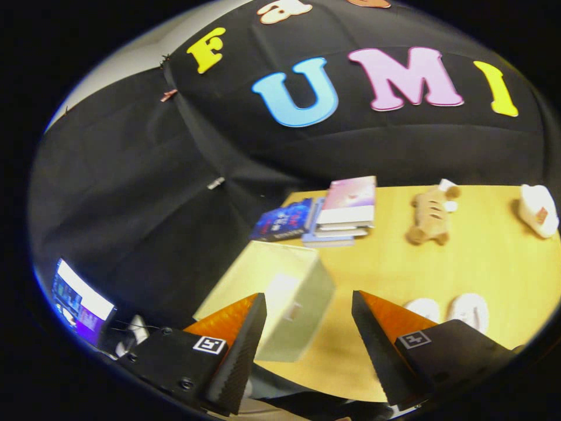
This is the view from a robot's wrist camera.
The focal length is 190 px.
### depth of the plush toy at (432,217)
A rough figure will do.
38 centimetres

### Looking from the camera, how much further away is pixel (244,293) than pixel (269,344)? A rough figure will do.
21 centimetres

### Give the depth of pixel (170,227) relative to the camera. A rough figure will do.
84 centimetres

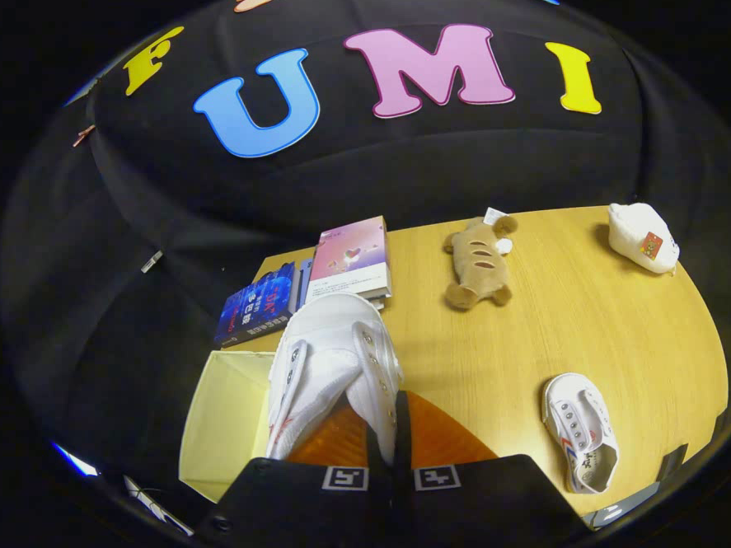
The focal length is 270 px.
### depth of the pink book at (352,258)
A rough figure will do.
53 centimetres

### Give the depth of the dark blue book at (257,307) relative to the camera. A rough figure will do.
57 centimetres

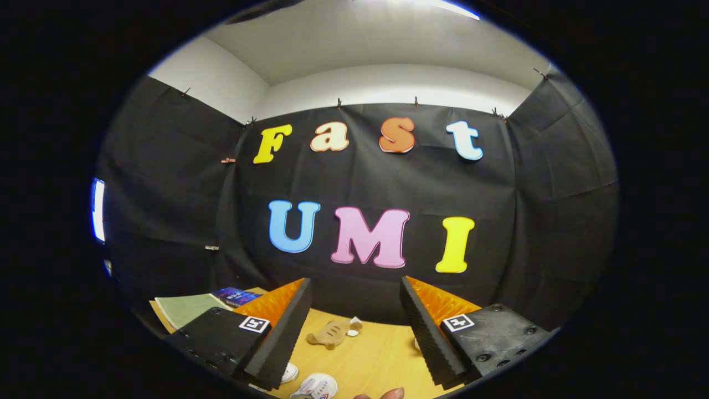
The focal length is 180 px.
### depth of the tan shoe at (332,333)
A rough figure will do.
49 centimetres

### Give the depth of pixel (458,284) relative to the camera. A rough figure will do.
70 centimetres

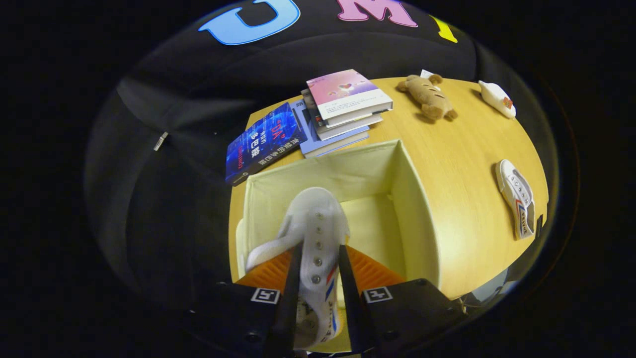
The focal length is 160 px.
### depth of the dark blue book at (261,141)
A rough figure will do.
38 centimetres

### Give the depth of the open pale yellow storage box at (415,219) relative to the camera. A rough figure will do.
17 centimetres

